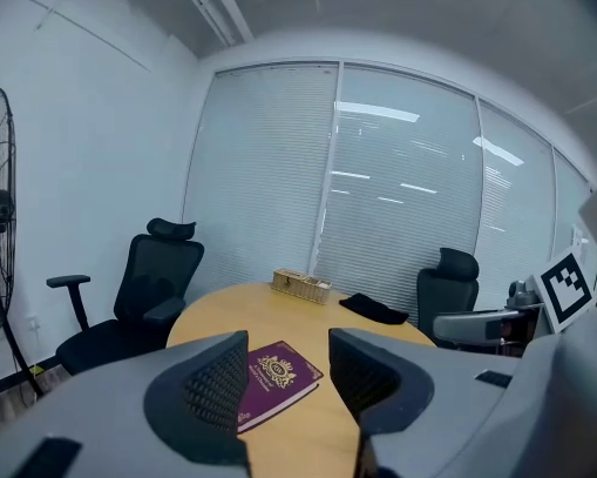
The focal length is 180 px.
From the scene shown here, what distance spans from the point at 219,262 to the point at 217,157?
0.764m

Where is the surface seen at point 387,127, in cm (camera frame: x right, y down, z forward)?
(56.5, -70.0, 96.2)

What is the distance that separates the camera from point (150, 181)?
0.969 meters

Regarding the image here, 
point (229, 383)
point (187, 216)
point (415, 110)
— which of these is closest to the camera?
point (229, 383)

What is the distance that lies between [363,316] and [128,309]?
1260 mm

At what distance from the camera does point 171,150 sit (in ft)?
3.467

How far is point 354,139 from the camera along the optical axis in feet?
3.294

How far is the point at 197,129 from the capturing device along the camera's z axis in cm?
116.5

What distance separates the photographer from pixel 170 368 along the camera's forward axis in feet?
0.145

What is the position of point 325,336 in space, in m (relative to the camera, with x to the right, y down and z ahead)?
(0.097, 0.336, 0.563)

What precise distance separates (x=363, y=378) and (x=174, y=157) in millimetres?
1553

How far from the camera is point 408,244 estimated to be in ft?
3.229

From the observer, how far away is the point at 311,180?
3.494 ft

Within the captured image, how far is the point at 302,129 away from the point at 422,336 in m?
1.302

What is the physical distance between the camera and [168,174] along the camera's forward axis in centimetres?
107.7

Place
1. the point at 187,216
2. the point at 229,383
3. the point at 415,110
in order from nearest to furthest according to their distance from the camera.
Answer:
the point at 229,383
the point at 415,110
the point at 187,216

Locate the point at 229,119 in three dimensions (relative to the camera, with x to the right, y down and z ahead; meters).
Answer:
(-0.498, -0.896, 1.121)

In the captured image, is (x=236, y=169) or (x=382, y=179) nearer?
(x=382, y=179)

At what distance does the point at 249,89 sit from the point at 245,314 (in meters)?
1.496

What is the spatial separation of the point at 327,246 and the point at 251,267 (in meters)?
0.523

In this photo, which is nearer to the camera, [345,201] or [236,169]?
[345,201]

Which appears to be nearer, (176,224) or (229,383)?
(229,383)

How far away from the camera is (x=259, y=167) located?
3.638 ft
